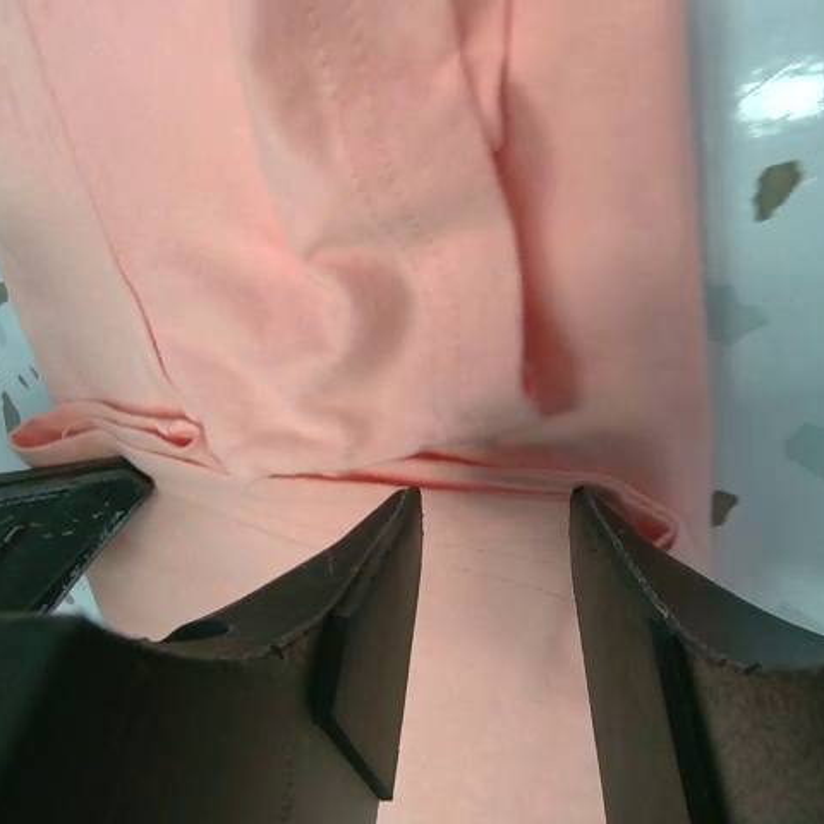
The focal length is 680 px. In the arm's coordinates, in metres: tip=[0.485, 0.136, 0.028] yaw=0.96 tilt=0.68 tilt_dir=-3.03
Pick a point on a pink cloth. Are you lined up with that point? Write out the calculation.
Pink cloth: at (328, 249)
Where the gripper would land if it went straight down: (510, 490)
Offset right in the image ≈ -0.032 m
Offset up in the image ≈ 0.054 m
Image right, in the arm's axes = (cos(yaw), sin(yaw)) = (cos(0.96), sin(0.96)) = (0.574, 0.819)
Image up, in the arm's axes = (-sin(yaw), cos(yaw)) = (-0.819, 0.574)
Move = offset right * image right + offset up * image up = -0.032 * (0.574, 0.819) + 0.054 * (-0.819, 0.574) = (-0.063, 0.005) m
Target = tip + move = (0.485, 0.136) + (-0.063, 0.005) = (0.422, 0.141) m
Distance to move = sqrt((-0.063)^2 + 0.005^2) = 0.063 m
Lined up (within 0.02 m)? 0.063 >= 0.02, so no
